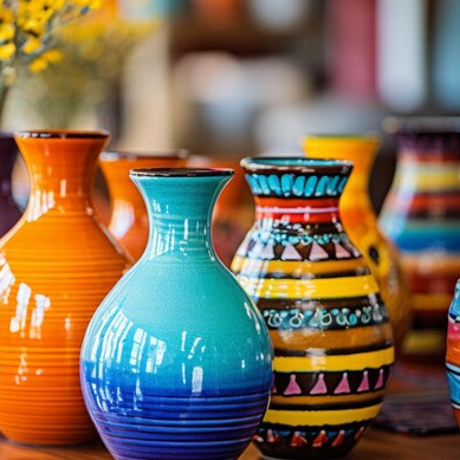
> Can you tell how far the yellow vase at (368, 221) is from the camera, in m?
1.797 m.
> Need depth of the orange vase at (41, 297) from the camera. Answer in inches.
62.4 in.
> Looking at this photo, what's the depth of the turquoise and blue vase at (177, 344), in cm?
145.7 cm.
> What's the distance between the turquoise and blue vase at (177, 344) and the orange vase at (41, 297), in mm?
167 mm.
